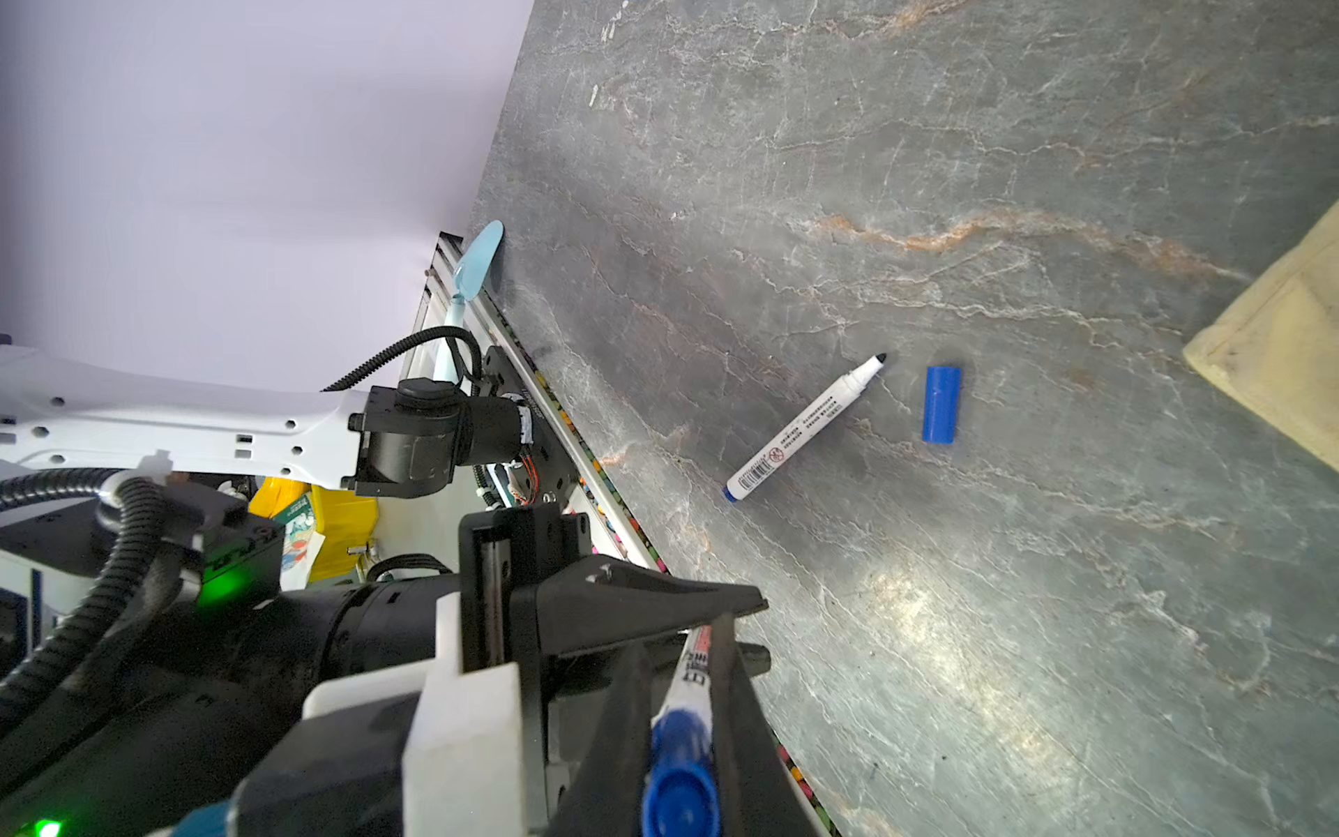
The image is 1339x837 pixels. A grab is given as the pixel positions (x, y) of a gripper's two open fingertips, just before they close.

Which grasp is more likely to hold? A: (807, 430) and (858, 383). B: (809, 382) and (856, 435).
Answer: B

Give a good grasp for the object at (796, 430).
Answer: [[784, 410], [819, 461]]

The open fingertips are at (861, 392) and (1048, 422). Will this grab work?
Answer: No

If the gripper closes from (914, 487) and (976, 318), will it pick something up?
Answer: Yes

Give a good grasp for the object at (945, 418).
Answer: [[905, 401], [988, 412]]

